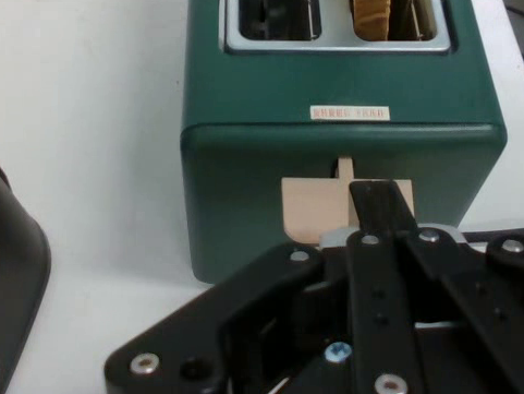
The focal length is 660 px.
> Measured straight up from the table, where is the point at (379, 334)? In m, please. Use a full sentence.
The point at (379, 334) is 0.252 m above the table.
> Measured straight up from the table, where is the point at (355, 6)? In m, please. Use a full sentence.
The point at (355, 6) is 0.161 m above the table.
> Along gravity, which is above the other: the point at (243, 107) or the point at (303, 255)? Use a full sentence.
The one that's higher is the point at (303, 255).
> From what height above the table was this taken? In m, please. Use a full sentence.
The camera is 0.360 m above the table.
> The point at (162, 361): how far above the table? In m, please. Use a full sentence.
Relative to the table, the height of the point at (162, 361) is 0.246 m.
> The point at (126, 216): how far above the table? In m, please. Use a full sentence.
Measured up from the table, the point at (126, 216) is at 0.000 m.
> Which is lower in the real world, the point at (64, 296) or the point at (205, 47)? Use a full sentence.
Of the point at (64, 296) and the point at (205, 47), the point at (64, 296) is lower.
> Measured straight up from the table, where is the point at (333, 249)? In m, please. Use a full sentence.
Measured up from the table, the point at (333, 249) is at 0.215 m.
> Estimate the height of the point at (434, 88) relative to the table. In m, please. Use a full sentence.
The point at (434, 88) is 0.157 m above the table.
